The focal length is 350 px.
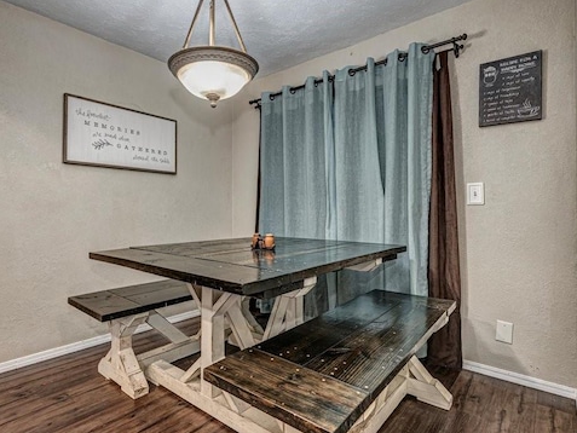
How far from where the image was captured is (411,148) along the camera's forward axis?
2311 mm

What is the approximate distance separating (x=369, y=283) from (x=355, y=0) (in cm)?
187

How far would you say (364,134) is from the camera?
2.53 metres

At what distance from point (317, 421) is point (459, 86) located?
214 cm

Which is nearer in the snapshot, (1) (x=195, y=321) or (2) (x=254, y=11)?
(2) (x=254, y=11)

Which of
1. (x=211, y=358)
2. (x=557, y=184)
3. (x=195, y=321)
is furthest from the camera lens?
(x=195, y=321)

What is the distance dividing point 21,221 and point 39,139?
550 mm

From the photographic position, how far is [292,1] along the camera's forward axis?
2141 mm

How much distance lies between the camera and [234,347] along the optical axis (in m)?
2.42

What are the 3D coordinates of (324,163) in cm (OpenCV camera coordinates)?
(27, -41, 275)

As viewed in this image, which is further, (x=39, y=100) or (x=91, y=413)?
(x=39, y=100)

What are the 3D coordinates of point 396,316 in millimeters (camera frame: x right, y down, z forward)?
(511, 483, 1778)

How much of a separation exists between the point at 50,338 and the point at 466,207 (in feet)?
9.22

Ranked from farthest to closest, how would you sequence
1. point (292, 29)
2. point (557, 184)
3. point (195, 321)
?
point (195, 321) > point (292, 29) > point (557, 184)

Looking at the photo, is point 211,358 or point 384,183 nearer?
point 211,358

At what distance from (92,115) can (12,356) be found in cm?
167

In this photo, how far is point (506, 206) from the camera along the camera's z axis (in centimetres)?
215

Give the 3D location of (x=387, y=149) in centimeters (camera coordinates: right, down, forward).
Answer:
(65, -46, 242)

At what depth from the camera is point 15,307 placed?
2.01m

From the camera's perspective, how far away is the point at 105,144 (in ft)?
8.01

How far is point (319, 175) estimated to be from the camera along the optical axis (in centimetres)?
278

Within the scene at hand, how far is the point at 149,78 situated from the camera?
273cm

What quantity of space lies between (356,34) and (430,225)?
4.80 ft
